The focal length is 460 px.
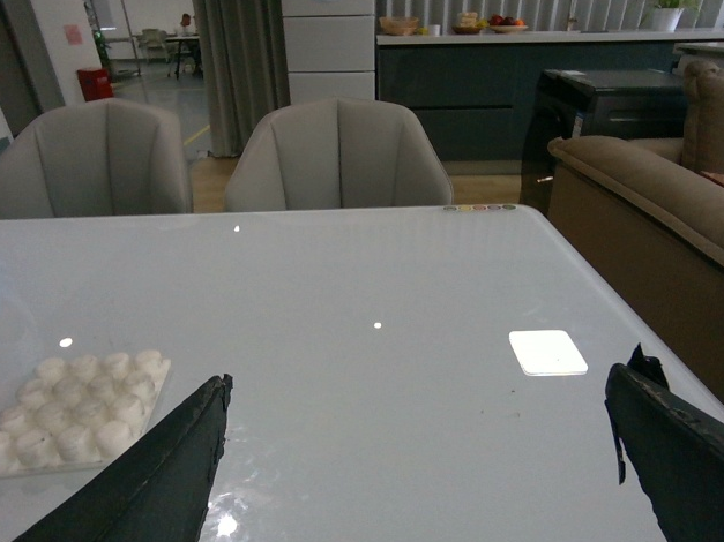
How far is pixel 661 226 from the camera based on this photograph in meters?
1.16

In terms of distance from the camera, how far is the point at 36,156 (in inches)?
40.14

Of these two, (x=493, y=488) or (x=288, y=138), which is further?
(x=288, y=138)

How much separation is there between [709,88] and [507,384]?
5.271 feet

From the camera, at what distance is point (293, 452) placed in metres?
0.40

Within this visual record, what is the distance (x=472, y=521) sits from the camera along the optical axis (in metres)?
0.34

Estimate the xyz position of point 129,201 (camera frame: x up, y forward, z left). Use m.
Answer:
(0.160, 1.049, 0.533)

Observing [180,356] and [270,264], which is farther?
[270,264]

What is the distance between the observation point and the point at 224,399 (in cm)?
9.9

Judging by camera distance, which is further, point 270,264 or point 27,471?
point 270,264

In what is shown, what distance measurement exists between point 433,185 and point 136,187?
2.166 ft

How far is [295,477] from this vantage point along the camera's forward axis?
37.7cm

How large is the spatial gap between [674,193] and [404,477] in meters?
1.14

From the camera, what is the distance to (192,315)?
59.1 cm

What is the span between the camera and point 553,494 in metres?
0.36

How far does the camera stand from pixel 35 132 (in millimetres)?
1020

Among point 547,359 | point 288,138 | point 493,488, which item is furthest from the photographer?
point 288,138

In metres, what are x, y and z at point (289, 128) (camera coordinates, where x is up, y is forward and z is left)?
(0.311, 1.005, 0.159)

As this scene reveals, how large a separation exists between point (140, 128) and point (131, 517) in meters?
1.10

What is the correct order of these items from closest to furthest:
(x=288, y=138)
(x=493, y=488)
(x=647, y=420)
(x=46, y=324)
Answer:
(x=647, y=420) → (x=493, y=488) → (x=46, y=324) → (x=288, y=138)

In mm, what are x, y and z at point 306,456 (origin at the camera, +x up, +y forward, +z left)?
(-161, 396, 48)

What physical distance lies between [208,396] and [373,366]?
0.42 meters

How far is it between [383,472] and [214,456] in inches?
12.78
